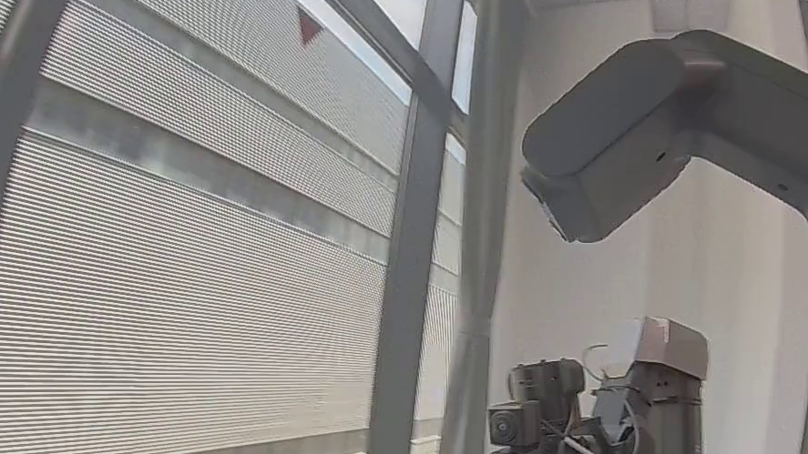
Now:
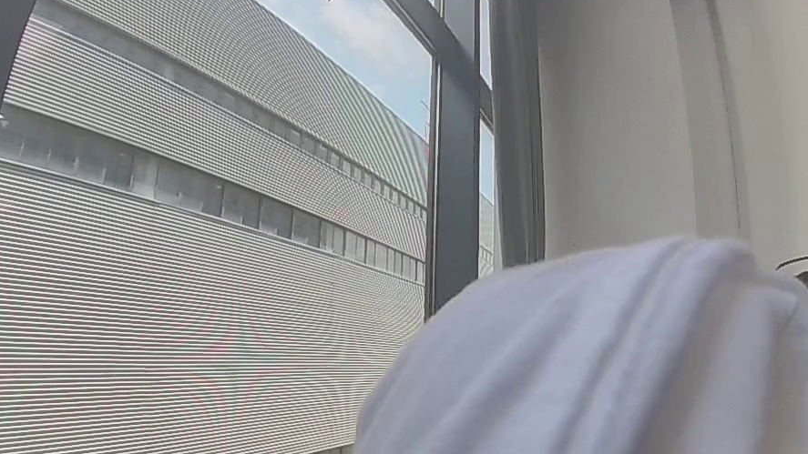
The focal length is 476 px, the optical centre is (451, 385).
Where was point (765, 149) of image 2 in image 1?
[731, 189]
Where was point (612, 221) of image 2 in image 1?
[571, 244]
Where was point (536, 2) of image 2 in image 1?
[532, 23]
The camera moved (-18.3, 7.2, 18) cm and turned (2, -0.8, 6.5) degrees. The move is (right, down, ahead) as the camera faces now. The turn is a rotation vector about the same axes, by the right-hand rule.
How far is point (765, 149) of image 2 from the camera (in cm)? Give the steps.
Match in image 1: (731, 189)
Lens distortion: too large to triangulate
Depth ≈ 176.4 cm
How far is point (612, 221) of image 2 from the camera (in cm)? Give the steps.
Match in image 1: (571, 244)
Lens distortion: too large to triangulate
Depth ≈ 190.1 cm
